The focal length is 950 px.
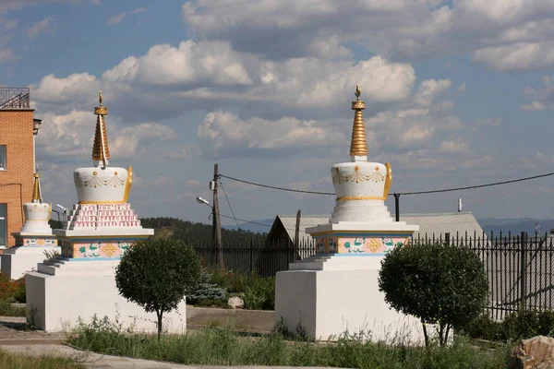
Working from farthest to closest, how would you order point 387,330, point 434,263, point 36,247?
1. point 36,247
2. point 387,330
3. point 434,263

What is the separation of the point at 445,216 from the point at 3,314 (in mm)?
26715

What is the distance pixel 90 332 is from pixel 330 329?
15.1 ft

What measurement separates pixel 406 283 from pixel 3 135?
3789 centimetres

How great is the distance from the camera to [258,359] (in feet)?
46.9

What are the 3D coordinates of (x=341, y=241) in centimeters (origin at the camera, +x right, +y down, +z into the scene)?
(129, 114, 1897)

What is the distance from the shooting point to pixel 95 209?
820 inches

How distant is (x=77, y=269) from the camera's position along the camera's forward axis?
20.1m

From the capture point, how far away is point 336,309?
1830cm

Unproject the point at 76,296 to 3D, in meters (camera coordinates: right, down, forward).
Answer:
(-4.20, 2.35, 19.81)

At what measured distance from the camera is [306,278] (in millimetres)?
18625

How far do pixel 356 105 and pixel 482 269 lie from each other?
6255mm

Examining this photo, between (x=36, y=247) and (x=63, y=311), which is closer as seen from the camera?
(x=63, y=311)

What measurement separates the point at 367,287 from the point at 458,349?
513 centimetres

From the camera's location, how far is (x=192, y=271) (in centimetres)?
1675

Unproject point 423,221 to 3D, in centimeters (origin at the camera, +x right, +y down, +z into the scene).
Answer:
(710, 182, 4597)

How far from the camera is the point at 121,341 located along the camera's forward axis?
15.9 metres

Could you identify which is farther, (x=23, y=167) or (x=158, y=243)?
(x=23, y=167)

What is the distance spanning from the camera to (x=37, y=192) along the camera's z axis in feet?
132

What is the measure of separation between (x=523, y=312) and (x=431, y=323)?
12.8 feet

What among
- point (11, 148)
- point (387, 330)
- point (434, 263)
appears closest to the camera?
point (434, 263)

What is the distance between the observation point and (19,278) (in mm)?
35750

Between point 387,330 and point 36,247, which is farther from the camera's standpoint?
point 36,247
